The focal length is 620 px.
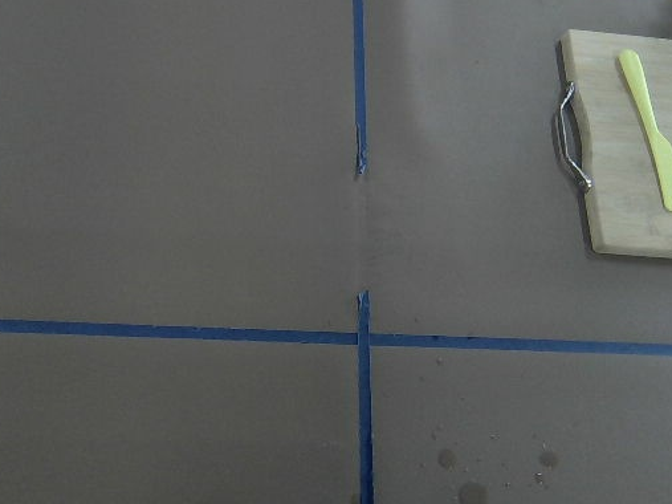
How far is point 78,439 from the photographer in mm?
446

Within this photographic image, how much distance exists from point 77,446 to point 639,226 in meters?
0.502

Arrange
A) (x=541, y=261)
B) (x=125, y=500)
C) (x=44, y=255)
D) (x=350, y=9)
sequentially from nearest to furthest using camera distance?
1. (x=125, y=500)
2. (x=44, y=255)
3. (x=541, y=261)
4. (x=350, y=9)

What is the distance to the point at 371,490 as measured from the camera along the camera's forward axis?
464 mm

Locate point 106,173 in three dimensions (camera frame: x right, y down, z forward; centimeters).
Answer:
(-19.6, -6.7, 52.0)

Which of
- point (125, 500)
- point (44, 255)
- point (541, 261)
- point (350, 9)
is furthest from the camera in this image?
point (350, 9)

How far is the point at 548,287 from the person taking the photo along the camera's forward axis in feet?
1.785

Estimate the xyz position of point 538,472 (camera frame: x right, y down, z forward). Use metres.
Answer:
(0.158, 0.172, 0.487)

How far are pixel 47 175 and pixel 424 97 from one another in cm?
35.0

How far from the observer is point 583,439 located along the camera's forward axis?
1.645 ft

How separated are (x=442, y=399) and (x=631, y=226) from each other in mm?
237

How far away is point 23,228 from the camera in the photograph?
49.3cm

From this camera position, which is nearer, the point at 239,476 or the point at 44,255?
the point at 239,476

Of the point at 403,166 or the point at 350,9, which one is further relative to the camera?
the point at 350,9

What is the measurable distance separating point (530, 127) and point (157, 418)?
42.9 centimetres

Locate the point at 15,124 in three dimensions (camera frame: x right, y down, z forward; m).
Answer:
(-0.277, -0.110, 0.523)

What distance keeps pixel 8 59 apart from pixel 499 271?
1.563 ft

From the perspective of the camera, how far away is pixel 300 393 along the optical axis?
48.1 cm

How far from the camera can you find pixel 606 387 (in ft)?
1.706

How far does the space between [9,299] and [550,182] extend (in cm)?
47.8

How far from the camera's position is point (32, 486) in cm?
43.1

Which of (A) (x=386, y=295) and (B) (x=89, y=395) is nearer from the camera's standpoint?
(B) (x=89, y=395)

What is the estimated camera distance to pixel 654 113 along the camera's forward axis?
1.987ft
